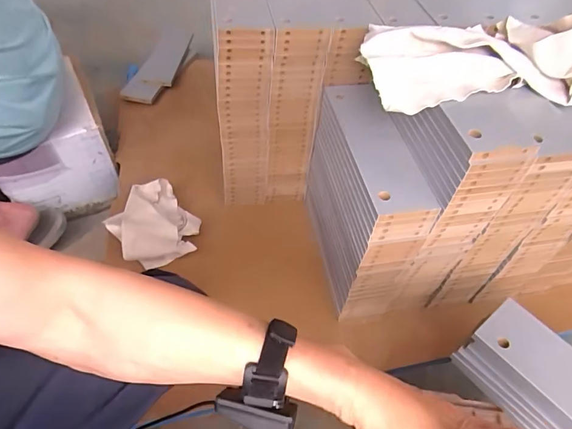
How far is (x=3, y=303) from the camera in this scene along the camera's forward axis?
251 millimetres

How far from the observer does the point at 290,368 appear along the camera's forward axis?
0.316m

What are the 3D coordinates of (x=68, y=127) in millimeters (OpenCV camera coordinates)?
(-423, -169, 783)

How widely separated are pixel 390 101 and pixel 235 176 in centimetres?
37.0

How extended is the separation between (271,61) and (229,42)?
0.067 metres

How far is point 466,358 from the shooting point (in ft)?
1.668

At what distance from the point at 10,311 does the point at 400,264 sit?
0.450 meters

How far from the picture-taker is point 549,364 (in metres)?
0.458

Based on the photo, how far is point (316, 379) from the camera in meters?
0.315

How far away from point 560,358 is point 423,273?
19.6 centimetres

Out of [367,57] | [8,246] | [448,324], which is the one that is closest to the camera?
[8,246]

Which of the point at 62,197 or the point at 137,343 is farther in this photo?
the point at 62,197

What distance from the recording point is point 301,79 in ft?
2.015

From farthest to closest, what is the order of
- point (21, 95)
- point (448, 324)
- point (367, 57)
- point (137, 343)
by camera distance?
point (448, 324) > point (21, 95) > point (367, 57) > point (137, 343)

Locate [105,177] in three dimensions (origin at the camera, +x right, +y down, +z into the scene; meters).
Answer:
(-0.405, -0.084, 0.902)

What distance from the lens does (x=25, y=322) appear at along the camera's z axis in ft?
0.896

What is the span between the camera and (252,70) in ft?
1.946

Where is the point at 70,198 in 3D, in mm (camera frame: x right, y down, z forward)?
(-492, -36, 920)

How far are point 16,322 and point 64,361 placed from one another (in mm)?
61

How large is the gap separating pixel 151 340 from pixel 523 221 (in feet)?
1.557

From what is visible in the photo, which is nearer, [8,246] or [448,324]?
[8,246]

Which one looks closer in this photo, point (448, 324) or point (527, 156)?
point (527, 156)

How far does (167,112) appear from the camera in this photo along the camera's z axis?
0.973 meters
